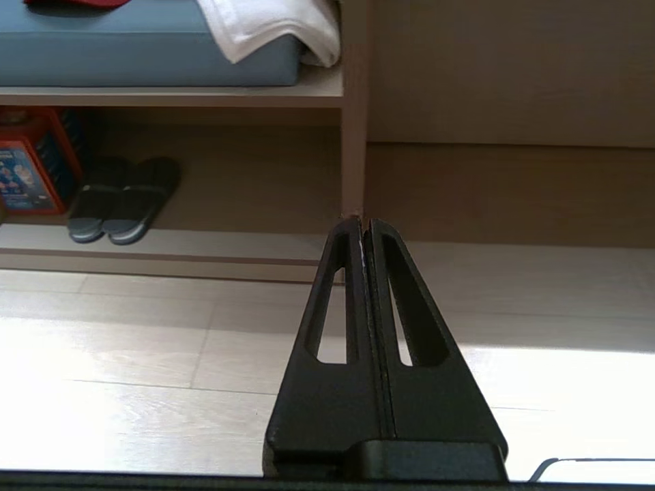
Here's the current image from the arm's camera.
[request] Estimate the distance from the camera to the spot at (4,352). Give it in inches. Return JSON.
[reply] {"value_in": 33.6}
[request] How far from the camera would you say the spot at (104,177) is in inches? Return JSON.
[reply] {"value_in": 41.0}
[request] Camera-to-shelf at (213,239) range in inches? Return JSON.
[reply] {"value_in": 37.2}
[request] What's the depth of the spot at (12,458) in this frame in inches? Return JSON.
[reply] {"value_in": 28.1}
[request] Depth-wise, the spot at (192,431) or the spot at (99,340): which comes first? Return JSON.
[reply] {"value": "spot at (192,431)"}
[request] I'd like the distance from the camera to the spot at (239,166). Give it in inches. Return JSON.
[reply] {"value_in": 43.8}
[request] How far away from the viewer does the spot at (651,159) sit in inches? Return JSON.
[reply] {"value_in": 46.0}
